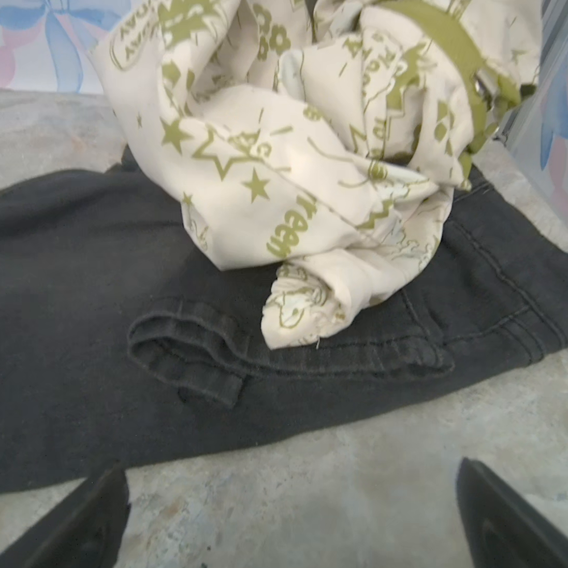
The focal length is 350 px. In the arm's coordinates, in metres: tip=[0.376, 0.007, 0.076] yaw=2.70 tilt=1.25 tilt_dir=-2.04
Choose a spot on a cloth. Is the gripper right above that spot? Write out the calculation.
Cloth: at (328, 168)
Where the gripper would land: (280, 533)
Offset right in the picture: about 0.014 m
Offset up in the picture: about 0.105 m
Picture right, in the arm's axes = (cos(yaw), sin(yaw)) = (cos(2.70), sin(2.70)) = (-0.904, 0.427)
Picture up, in the arm's axes = (-sin(yaw), cos(yaw)) = (-0.427, -0.904)
Move = offset right * picture right + offset up * picture up = 0.014 * (-0.904, 0.427) + 0.105 * (-0.427, -0.904) = (-0.057, -0.089) m
Goal = tip + move = (0.376, 0.007) + (-0.057, -0.089) = (0.319, -0.082) m
Distance to move = sqrt((-0.057)^2 + (-0.089)^2) = 0.106 m
Lined up (within 0.02 m)? 0.106 >= 0.02, so no
